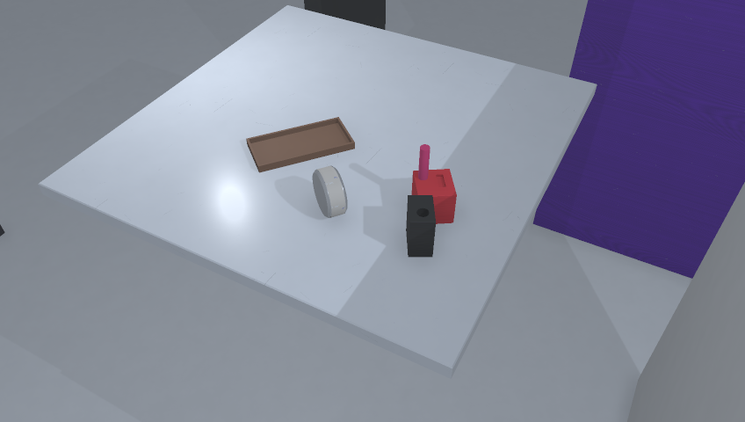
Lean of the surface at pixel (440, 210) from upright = 0 deg
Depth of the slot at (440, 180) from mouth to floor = 0.5 centimeters
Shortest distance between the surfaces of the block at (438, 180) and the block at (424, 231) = 1.1 centimeters
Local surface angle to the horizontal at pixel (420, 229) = 90 deg
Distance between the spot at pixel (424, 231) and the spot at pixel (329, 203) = 16.5 centimeters
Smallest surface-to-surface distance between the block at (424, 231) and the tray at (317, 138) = 23.9 centimeters
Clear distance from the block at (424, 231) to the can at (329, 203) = 10.0 centimeters
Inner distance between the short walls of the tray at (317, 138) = 18.2 centimeters
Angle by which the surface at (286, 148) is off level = 0 deg
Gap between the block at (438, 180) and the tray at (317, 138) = 17.6 centimeters
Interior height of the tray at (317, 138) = 1.1 centimeters
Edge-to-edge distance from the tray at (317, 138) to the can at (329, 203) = 10.5 centimeters
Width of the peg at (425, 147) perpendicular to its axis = 1.7 centimeters
